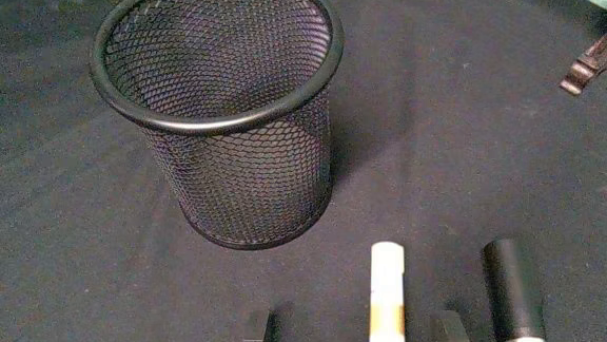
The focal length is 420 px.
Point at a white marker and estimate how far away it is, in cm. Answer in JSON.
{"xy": [388, 298], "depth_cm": 18.0}
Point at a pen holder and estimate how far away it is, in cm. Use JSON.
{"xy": [211, 126], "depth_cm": 12.5}
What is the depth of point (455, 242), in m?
0.210
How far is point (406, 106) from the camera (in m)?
0.259
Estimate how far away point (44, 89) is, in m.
0.261
